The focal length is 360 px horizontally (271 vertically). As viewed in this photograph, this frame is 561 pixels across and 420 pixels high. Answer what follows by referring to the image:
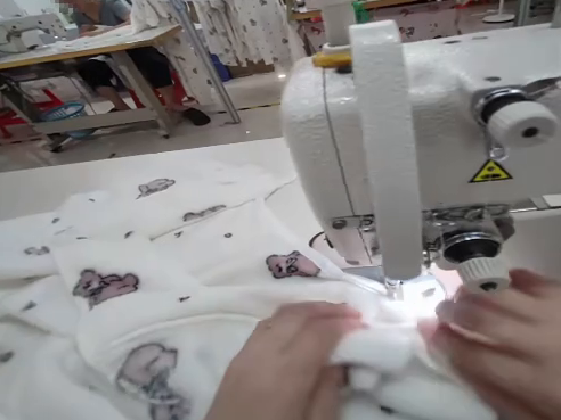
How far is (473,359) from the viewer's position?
181mm

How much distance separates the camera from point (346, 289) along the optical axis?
0.271 meters

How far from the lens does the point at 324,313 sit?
0.223 metres

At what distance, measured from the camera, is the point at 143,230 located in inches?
15.25

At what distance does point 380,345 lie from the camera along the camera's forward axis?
0.198 m

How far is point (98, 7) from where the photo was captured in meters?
1.955

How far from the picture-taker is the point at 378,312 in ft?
0.819

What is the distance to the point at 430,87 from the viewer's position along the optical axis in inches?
3.98

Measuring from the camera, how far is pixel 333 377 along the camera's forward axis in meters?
0.203
